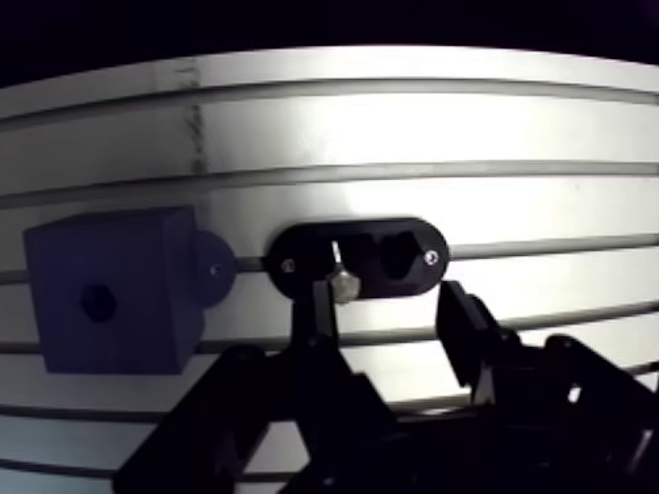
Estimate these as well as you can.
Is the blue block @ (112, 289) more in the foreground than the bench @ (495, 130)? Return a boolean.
True
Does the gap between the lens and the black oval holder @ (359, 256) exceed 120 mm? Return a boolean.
True
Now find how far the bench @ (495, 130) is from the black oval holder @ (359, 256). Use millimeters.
My estimate is 112 mm.
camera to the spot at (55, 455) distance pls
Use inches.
Depth: 12.1 in.
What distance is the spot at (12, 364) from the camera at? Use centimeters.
It's roughly 29.2 cm from the lens.
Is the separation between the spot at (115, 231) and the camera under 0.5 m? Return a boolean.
True
